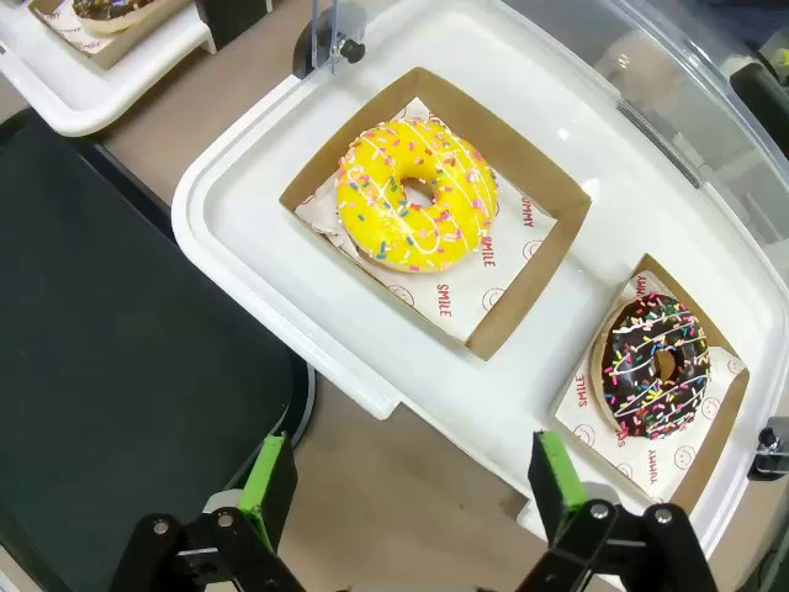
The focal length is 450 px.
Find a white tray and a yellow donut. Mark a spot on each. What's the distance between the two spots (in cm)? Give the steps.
White tray: at (237, 233), depth ≈ 22.9 cm
Yellow donut: at (407, 234), depth ≈ 21.3 cm
Gap across the image ≈ 9.0 cm
Depth gap = 22.9 - 21.3 = 1.6 cm
Total distance = sqrt(gap across the image^2 + depth gap^2) = sqrt(9.0^2 + 1.6^2) = 9.1 cm
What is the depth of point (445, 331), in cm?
22.5
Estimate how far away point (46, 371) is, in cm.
23.6
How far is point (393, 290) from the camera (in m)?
0.23
